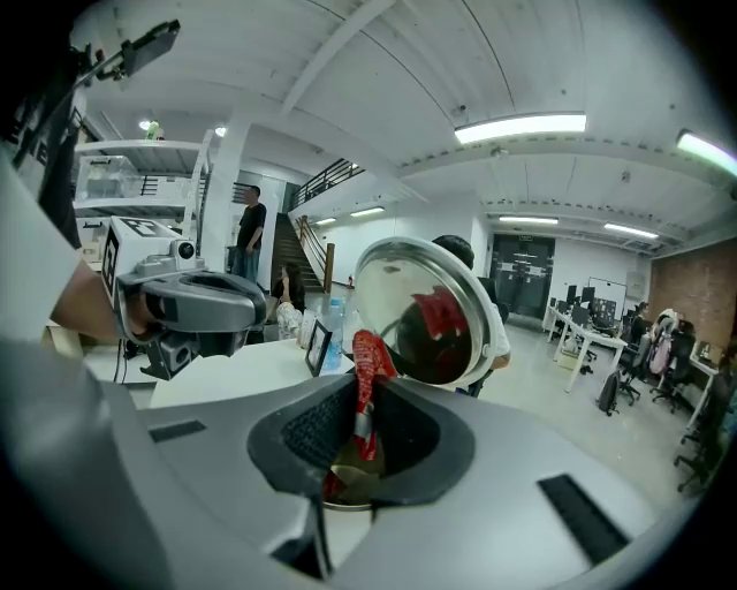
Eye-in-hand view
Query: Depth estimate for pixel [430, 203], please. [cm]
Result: It's 353.2cm away.
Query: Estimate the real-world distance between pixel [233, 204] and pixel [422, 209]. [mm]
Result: Looks like 6734mm.
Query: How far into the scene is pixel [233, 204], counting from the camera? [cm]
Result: Looks like 523.3cm.
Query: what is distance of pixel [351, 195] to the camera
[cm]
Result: That's 402.2cm.
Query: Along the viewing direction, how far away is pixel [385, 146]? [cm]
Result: Depth: 210.0cm.
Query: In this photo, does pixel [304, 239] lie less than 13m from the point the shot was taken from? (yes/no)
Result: yes
